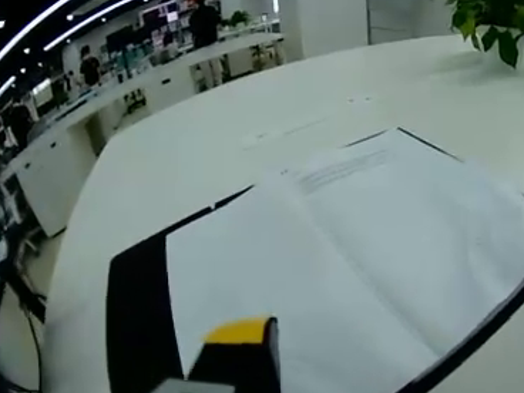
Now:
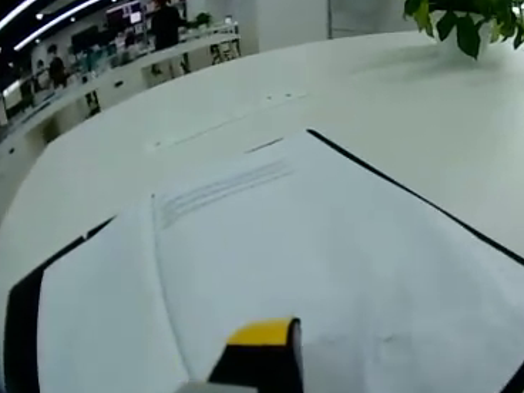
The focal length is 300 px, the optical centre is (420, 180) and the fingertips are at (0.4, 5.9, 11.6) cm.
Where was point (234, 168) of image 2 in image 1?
[351, 155]
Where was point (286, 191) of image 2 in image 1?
[396, 174]
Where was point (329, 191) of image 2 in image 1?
[429, 170]
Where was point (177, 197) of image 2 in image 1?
[309, 175]
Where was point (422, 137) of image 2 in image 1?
[482, 136]
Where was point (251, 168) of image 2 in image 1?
[364, 154]
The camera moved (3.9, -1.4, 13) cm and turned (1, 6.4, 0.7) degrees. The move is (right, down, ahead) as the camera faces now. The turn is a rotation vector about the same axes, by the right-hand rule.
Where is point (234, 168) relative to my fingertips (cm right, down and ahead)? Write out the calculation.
In image 1: (351, 155)
Lens distortion: too large to triangulate
Estimated depth: about 24.0 cm
Right of the camera: about -17.3 cm
Down from the camera: about -1.1 cm
From the fingertips = (right, down, depth) - fingertips = (-17.3, -1.1, 24.0) - (0.4, 5.9, 11.6) = (-17.7, -7.0, 12.4) cm
Is that point where the fingertips would close? no
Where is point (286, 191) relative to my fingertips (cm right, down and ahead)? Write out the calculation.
In image 1: (396, 174)
Lens distortion: too large to triangulate
Estimated depth: about 21.8 cm
Right of the camera: about -10.4 cm
Down from the camera: about 0.8 cm
From the fingertips = (right, down, depth) - fingertips = (-10.4, 0.8, 21.8) - (0.4, 5.9, 11.6) = (-10.8, -5.1, 10.2) cm
Is that point where the fingertips would close? no
